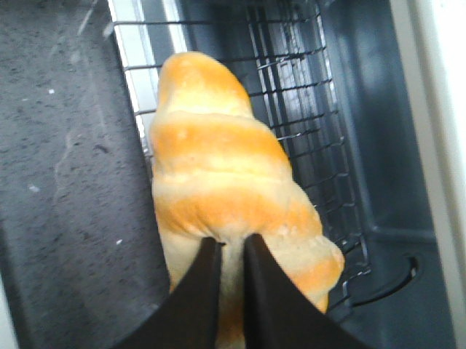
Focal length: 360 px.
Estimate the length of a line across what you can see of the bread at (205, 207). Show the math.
Physical size ~ 5.7 cm
Edges: (159, 234), (289, 161)
Size in the image = sqrt((289 - 159)**2 + (234 - 161)**2) = 149 px
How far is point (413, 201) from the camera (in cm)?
37.8
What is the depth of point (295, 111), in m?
0.36
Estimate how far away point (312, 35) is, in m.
0.37
